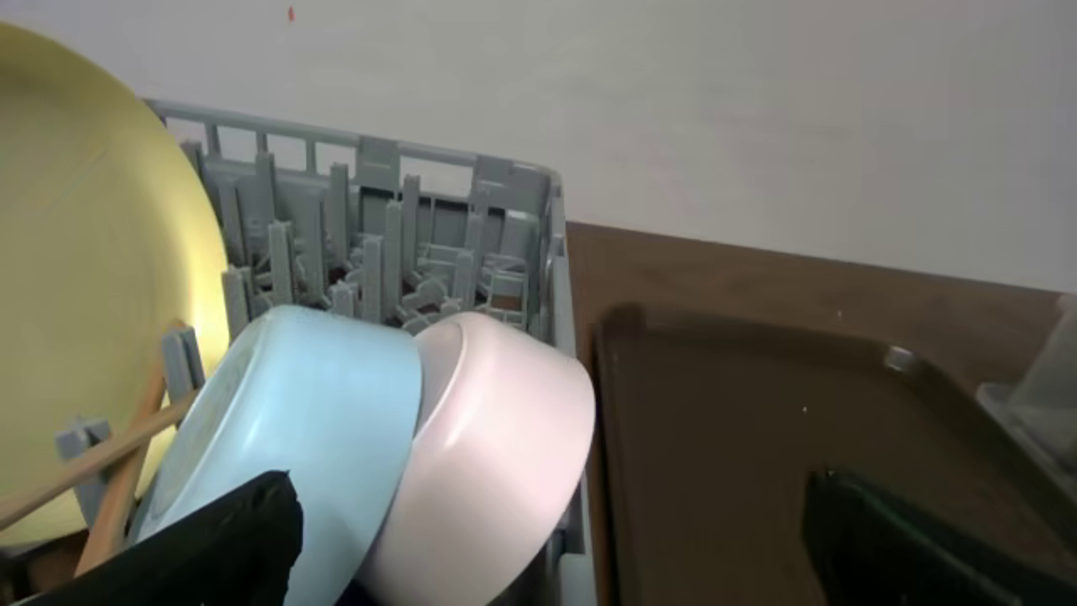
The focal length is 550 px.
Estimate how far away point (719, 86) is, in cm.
55.5
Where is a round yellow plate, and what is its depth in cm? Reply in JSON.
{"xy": [110, 234], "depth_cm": 25.1}
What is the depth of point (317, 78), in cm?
53.6
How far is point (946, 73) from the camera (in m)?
0.56
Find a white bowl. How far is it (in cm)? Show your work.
Position in the image: (507, 414)
Opposite edges: (411, 454), (573, 493)
Apparent span = √((573 − 411)² + (493 − 454)²) = 167 px
Real span ≈ 5.3 cm
Distance = focal length × real span ÷ apparent span = 550 × 5.3 ÷ 167 = 17.5 cm
